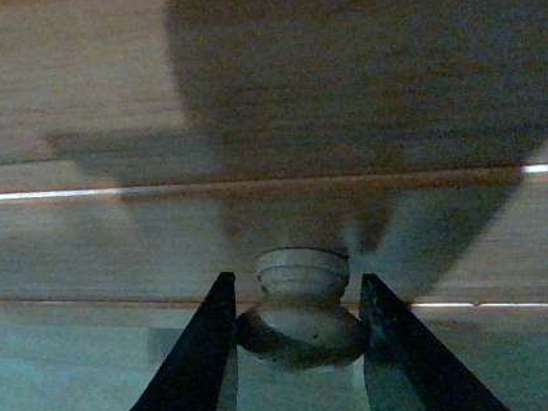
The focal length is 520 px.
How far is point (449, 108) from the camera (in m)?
0.06
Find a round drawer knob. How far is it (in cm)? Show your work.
Position in the image: (299, 302)
Edges: (300, 248), (300, 369)
Apparent span = 369 - 248 = 121 px
Actual span ~ 2.1 cm
Depth = focal length * actual span / apparent span = 520 * 2.1 / 121 = 9.0 cm
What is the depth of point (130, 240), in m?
0.10
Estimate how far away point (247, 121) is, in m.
0.07
